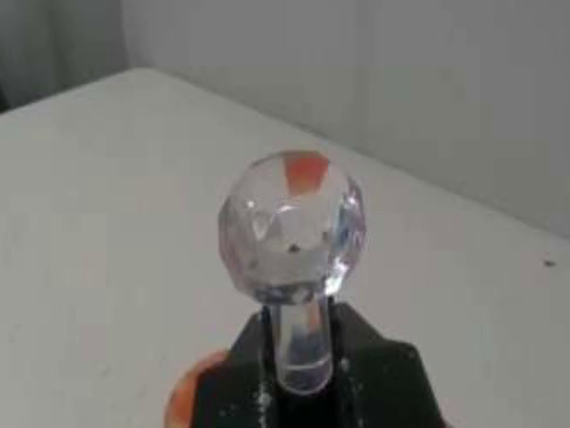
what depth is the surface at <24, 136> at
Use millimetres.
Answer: 520
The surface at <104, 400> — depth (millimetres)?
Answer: 282
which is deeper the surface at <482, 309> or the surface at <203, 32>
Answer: surface at <203, 32>
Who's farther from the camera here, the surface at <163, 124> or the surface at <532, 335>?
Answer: surface at <163, 124>
